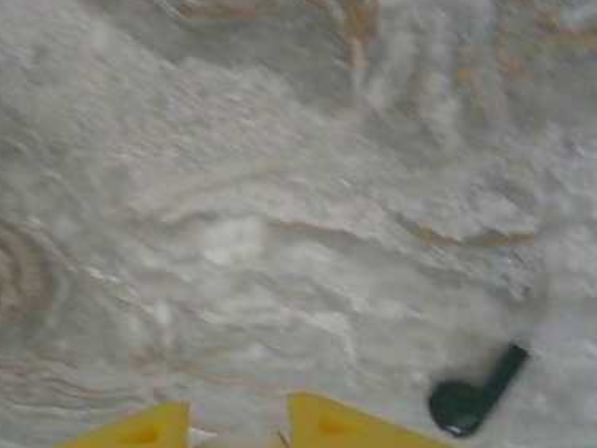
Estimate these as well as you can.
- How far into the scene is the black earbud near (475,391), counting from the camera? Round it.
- approximately 7 inches
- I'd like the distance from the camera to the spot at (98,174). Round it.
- approximately 9 inches
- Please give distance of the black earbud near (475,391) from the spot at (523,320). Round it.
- approximately 1 inch
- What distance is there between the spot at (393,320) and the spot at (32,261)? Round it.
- approximately 5 inches
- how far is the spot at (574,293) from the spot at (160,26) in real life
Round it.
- approximately 6 inches
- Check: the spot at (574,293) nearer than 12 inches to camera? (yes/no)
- yes
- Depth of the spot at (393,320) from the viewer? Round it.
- approximately 8 inches
